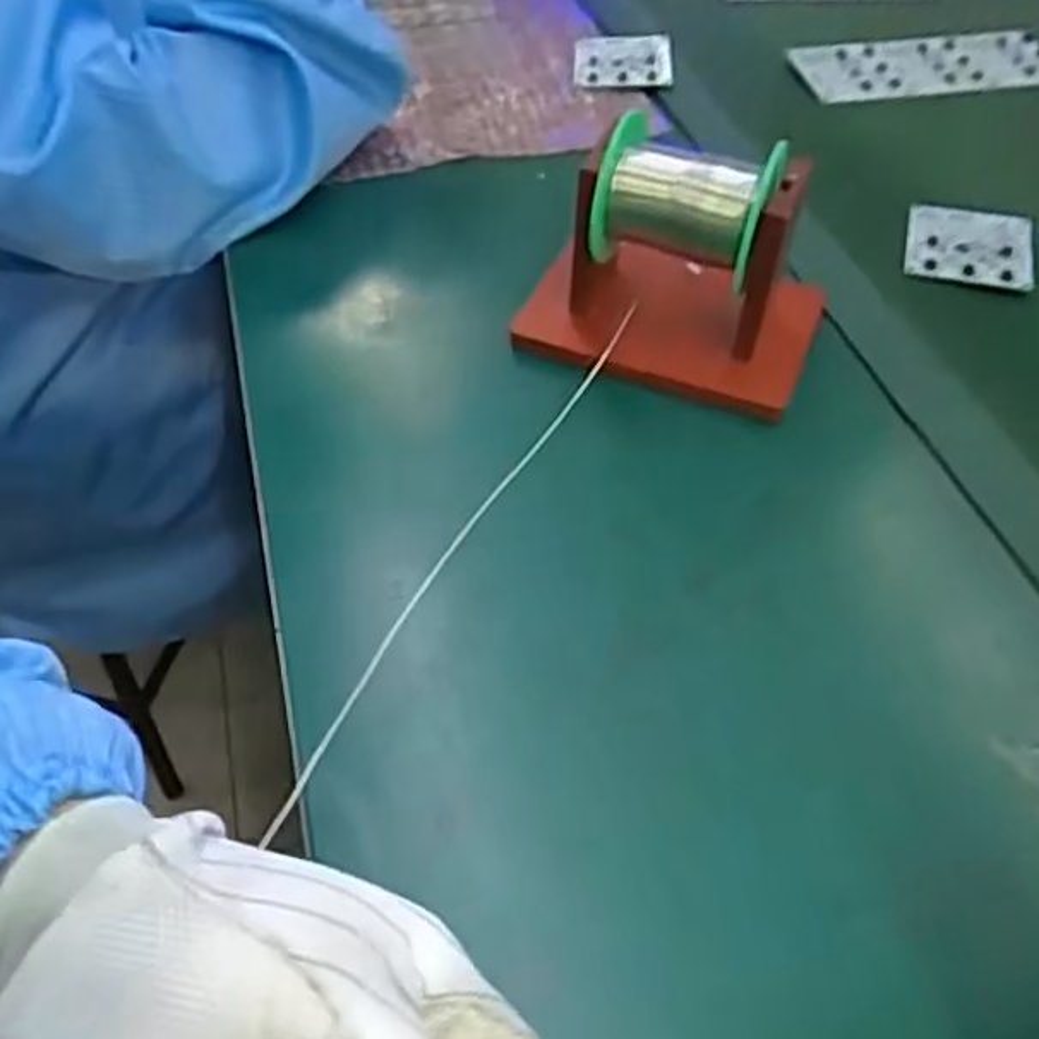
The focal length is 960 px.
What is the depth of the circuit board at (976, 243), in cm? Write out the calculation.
Opposite edges: (905, 240), (1033, 257)
Real span ~ 7.5 cm
Apparent span = sqrt((1033 - 905)**2 + (257 - 240)**2) = 129 px
Distance from the camera = focal length * real span / apparent span = 960 * 7.5 / 129 = 55.8 cm
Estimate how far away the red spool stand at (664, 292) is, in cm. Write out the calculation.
Opposite edges: (514, 315), (822, 313)
Real span ~ 14.5 cm
Apparent span = sqrt((822 - 514)**2 + (315 - 313)**2) = 308 px
Distance from the camera = focal length * real span / apparent span = 960 * 14.5 / 308 = 45.2 cm
